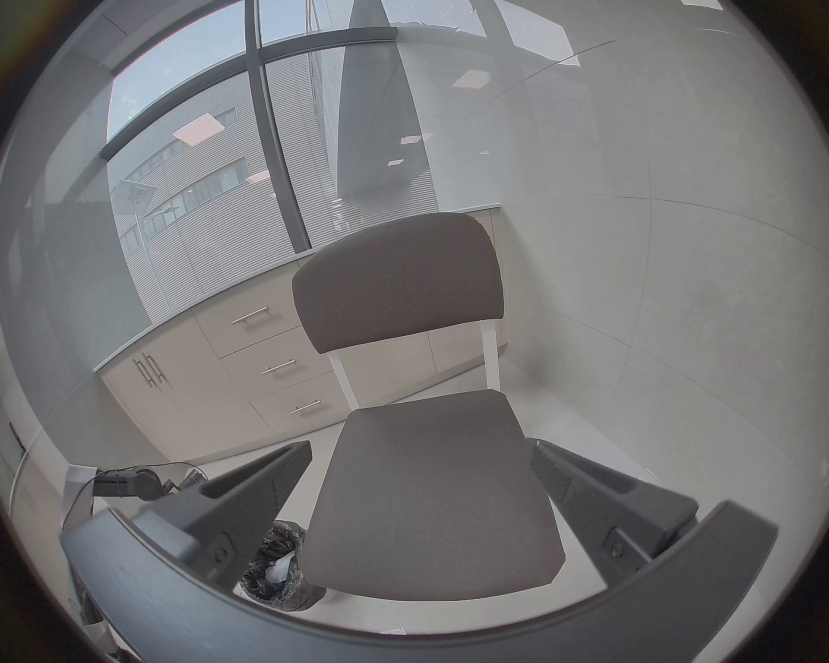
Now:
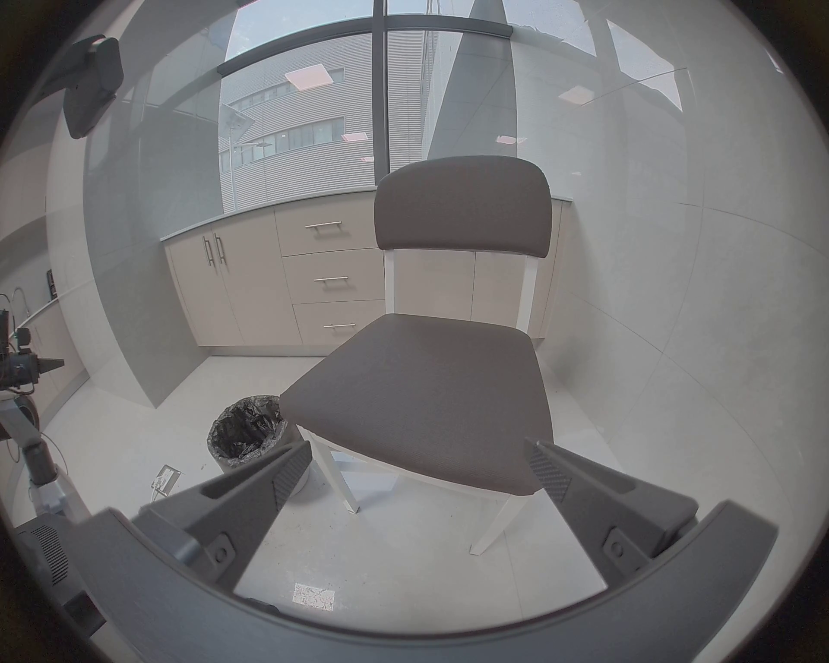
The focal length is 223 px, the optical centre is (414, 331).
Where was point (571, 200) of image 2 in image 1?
[498, 205]
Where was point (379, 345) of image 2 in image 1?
[362, 471]
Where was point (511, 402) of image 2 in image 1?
[512, 510]
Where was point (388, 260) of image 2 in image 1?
[334, 359]
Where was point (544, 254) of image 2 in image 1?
[500, 315]
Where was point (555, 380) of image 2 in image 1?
[530, 380]
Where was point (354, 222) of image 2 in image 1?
[280, 302]
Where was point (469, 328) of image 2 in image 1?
[442, 410]
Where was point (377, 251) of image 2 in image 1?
hidden
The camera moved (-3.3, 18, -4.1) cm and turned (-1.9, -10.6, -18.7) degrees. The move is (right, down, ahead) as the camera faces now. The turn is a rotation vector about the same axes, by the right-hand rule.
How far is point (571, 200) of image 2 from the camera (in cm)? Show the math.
Match in image 1: (498, 205)
Lens distortion: too large to triangulate
Estimated depth ≈ 73.2 cm
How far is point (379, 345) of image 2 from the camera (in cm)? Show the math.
Match in image 1: (362, 471)
Lens distortion: too large to triangulate
Estimated depth ≈ 42.1 cm
